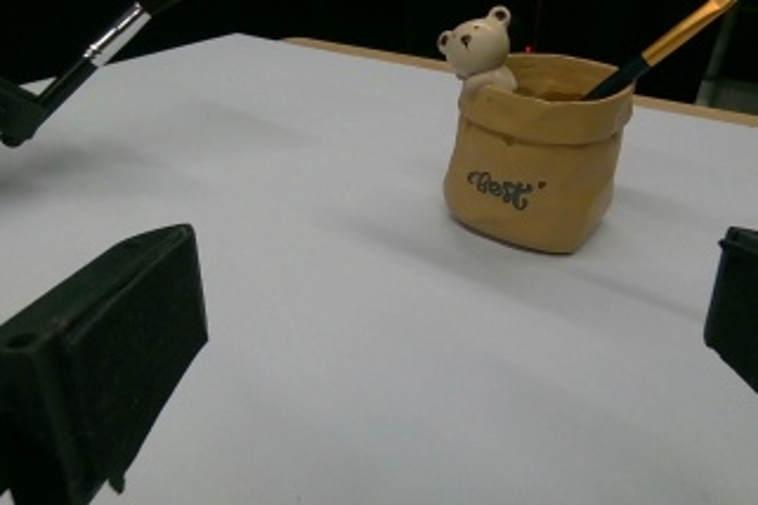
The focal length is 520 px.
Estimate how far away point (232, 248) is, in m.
0.260
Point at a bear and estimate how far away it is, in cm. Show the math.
Location: (473, 46)
Endpoints: (446, 54), (509, 47)
Apparent span = √((509 − 446)² + (54 − 47)²) = 63 px
Actual span ≈ 2.7 cm
Distance from the camera = focal length × actual span ÷ apparent span = 520 × 2.7 ÷ 63 = 22.3 cm
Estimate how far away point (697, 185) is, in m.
0.307
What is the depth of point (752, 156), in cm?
33.9
